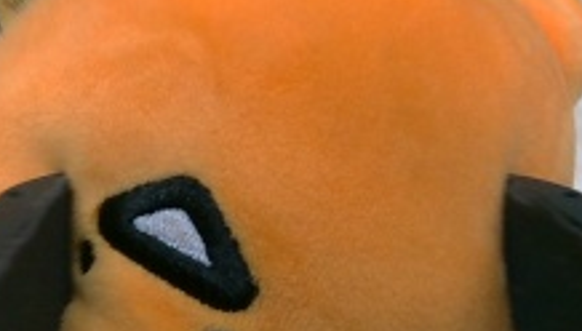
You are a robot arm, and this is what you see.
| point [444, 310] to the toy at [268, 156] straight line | 3.3cm |
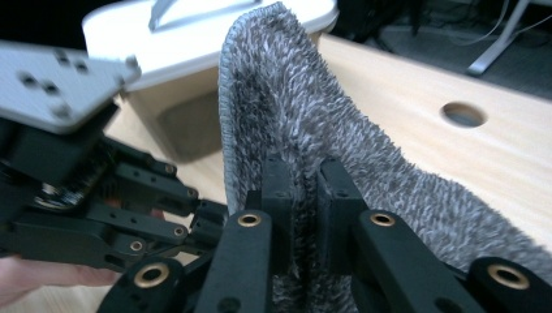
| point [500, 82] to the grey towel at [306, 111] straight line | 169.9cm |
